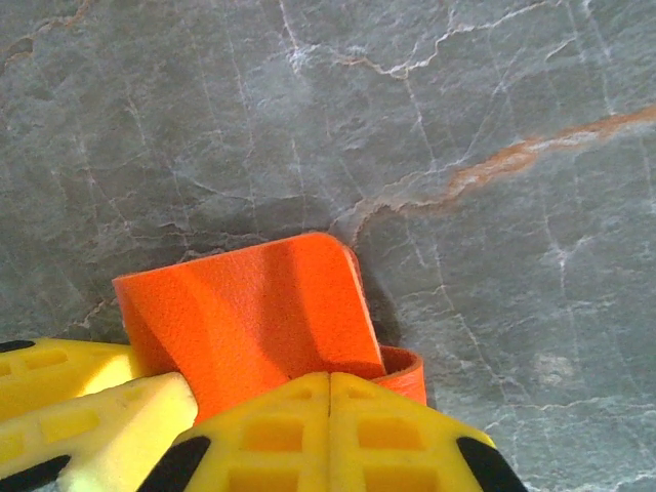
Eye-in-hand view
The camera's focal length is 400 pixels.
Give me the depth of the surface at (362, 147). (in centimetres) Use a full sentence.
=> From where the picture was taken, the surface at (362, 147) is about 9.9 centimetres away.
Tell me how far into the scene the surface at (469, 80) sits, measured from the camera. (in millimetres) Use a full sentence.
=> The camera sees the surface at (469, 80) at a depth of 90 millimetres.
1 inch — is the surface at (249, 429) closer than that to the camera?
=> No.
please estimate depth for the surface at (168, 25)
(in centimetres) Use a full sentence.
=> The surface at (168, 25) is at a depth of 10.6 centimetres.
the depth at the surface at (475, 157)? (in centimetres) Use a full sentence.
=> The z-distance from the camera to the surface at (475, 157) is 9.3 centimetres.
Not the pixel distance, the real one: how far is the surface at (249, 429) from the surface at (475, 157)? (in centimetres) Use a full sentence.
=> A straight line from the surface at (249, 429) to the surface at (475, 157) would be 7.5 centimetres long.
